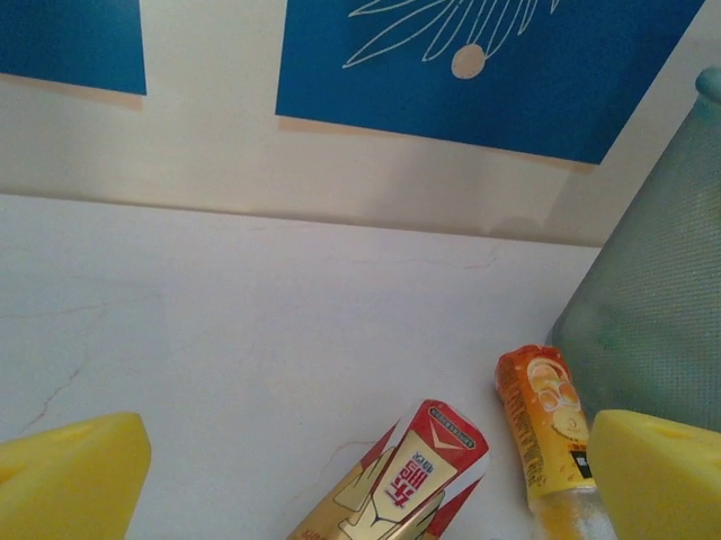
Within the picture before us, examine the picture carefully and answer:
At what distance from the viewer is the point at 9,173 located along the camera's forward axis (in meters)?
0.46

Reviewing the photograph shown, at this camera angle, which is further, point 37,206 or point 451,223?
point 451,223

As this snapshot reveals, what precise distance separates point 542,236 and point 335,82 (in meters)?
0.38

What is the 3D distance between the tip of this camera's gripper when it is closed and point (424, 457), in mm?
207

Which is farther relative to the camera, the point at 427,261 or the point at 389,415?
the point at 427,261

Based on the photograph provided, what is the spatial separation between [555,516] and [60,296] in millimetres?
431

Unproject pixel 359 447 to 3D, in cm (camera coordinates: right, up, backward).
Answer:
(-0.1, -13.8, -34.4)

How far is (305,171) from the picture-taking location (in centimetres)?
51.1

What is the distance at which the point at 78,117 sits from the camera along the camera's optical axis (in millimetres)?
431

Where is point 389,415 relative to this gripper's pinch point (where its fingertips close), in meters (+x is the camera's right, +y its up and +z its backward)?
(0.022, -0.088, -0.277)

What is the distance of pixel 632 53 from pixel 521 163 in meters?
0.16

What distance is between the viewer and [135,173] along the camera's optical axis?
47.9cm

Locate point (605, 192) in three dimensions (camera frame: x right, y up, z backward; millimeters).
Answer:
(337, 105, -606)

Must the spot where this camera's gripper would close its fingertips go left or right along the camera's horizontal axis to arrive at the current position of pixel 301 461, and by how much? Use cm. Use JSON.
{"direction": "left", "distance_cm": 4.6}

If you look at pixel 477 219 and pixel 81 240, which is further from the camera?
pixel 477 219

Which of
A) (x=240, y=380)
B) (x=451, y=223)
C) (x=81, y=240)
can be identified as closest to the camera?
(x=240, y=380)

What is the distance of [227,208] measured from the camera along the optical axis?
0.53 m

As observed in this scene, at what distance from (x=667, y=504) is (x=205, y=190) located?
509mm

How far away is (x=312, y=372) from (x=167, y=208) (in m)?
0.27

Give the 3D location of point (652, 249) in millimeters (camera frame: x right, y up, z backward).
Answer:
(223, 15, -336)

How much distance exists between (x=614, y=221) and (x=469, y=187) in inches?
9.87

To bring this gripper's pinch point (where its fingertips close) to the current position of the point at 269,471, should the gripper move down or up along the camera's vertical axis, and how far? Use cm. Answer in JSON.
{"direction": "down", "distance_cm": 11.0}

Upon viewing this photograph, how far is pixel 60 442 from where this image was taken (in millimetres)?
77

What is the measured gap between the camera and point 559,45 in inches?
18.09

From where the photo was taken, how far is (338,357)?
15.94 inches

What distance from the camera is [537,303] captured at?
0.53 metres

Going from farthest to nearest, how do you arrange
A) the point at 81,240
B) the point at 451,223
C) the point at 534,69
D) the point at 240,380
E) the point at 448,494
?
the point at 451,223 → the point at 534,69 → the point at 81,240 → the point at 240,380 → the point at 448,494
